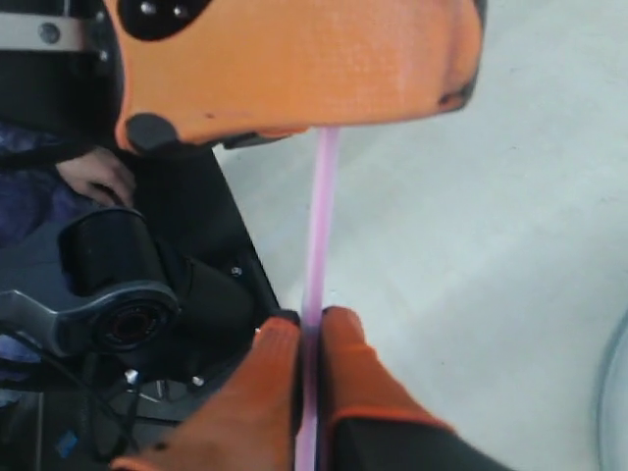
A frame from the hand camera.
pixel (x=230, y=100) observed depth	9.2 cm
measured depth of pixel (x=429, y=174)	44.1 cm
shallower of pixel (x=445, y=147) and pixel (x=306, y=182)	pixel (x=445, y=147)
